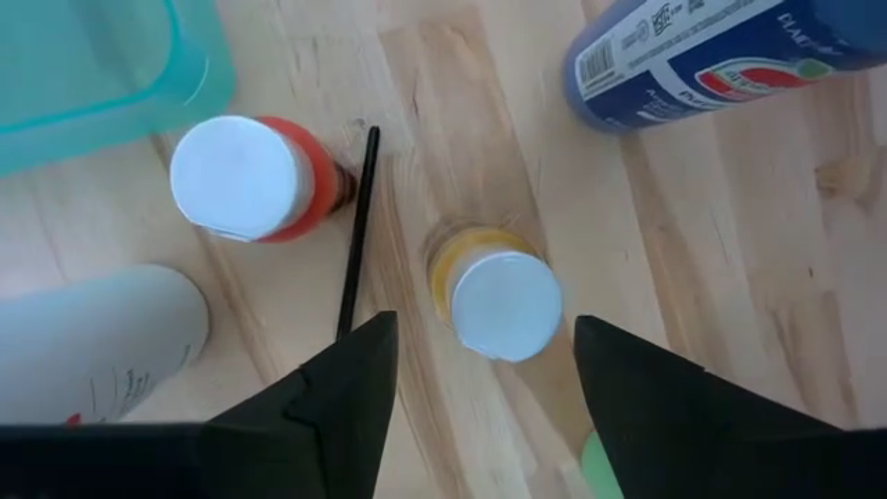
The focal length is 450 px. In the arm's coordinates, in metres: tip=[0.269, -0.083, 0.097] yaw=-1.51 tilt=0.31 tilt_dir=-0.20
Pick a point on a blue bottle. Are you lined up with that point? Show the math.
Blue bottle: pixel (700, 57)
Spot straight below the gripper: (488, 332)
Gap right in the picture ≈ 0.055 m
Gap up in the picture ≈ 0.069 m
Picture right, in the arm's axes = (cos(yaw), sin(yaw)) = (cos(-1.51), sin(-1.51)) = (0.061, -0.998)
Picture up, in the arm's axes = (-sin(yaw), cos(yaw)) = (0.998, 0.061)
Move = gap right × picture right + gap up × picture up = 0.055 × (0.061, -0.998) + 0.069 × (0.998, 0.061) = (0.072, -0.051) m
Goal = tip + move = (0.269, -0.083) + (0.072, -0.051) = (0.341, -0.134) m
Distance to move = √(0.072² + (-0.051)²) = 0.088 m
Lined up (within 0.02 m)? 0.088 ≥ 0.02, so no
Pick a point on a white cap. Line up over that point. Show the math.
White cap: pixel (506, 304)
Spot straight below the gripper: (488, 332)
Gap right in the picture ≈ 0.004 m
Gap up in the picture ≈ 0.007 m
Picture right, in the arm's axes = (cos(yaw), sin(yaw)) = (cos(-1.51), sin(-1.51)) = (0.061, -0.998)
Picture up, in the arm's axes = (-sin(yaw), cos(yaw)) = (0.998, 0.061)
Move = gap right × picture right + gap up × picture up = 0.004 × (0.061, -0.998) + 0.007 × (0.998, 0.061) = (0.007, -0.004) m
Goal = tip + move = (0.269, -0.083) + (0.007, -0.004) = (0.276, -0.087) m
Distance to move = √(0.007² + (-0.004)²) = 0.008 m
Lined up already (within 0.02 m)? 0.008 < 0.02, so yes
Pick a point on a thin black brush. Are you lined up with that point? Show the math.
Thin black brush: pixel (356, 229)
Spot straight below the gripper: (488, 332)
Gap right in the picture ≈ -0.043 m
Gap up in the picture ≈ 0.026 m
Picture right, in the arm's axes = (cos(yaw), sin(yaw)) = (cos(-1.51), sin(-1.51)) = (0.061, -0.998)
Picture up, in the arm's axes = (-sin(yaw), cos(yaw)) = (0.998, 0.061)
Move = gap right × picture right + gap up × picture up = -0.043 × (0.061, -0.998) + 0.026 × (0.998, 0.061) = (0.023, 0.044) m
Goal = tip + move = (0.269, -0.083) + (0.023, 0.044) = (0.292, -0.039) m
Distance to move = √(0.023² + 0.044²) = 0.050 m
Lined up (within 0.02 m)? 0.050 ≥ 0.02, so no
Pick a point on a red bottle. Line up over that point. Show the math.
Red bottle: pixel (247, 178)
Spot straight below the gripper: (488, 332)
Gap right in the picture ≈ -0.054 m
Gap up in the picture ≈ 0.036 m
Picture right, in the arm's axes = (cos(yaw), sin(yaw)) = (cos(-1.51), sin(-1.51)) = (0.061, -0.998)
Picture up, in the arm's axes = (-sin(yaw), cos(yaw)) = (0.998, 0.061)
Move = gap right × picture right + gap up × picture up = -0.054 × (0.061, -0.998) + 0.036 × (0.998, 0.061) = (0.033, 0.056) m
Goal = tip + move = (0.269, -0.083) + (0.033, 0.056) = (0.302, -0.027) m
Distance to move = √(0.033² + 0.056²) = 0.065 m
Lined up already (within 0.02 m)? 0.065 ≥ 0.02, so no
